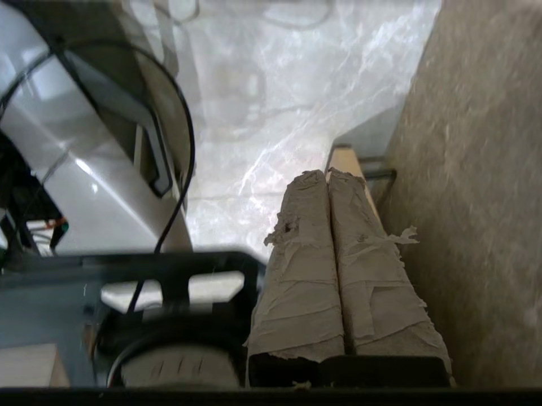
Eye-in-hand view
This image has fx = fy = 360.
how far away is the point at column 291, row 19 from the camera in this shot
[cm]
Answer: around 54.1 cm
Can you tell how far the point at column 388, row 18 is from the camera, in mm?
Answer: around 552 mm
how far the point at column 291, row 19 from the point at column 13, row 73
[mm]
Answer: around 372 mm
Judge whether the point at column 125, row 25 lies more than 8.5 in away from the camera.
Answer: yes
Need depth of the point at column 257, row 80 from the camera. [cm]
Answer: around 62.7 cm
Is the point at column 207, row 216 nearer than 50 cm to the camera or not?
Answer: no
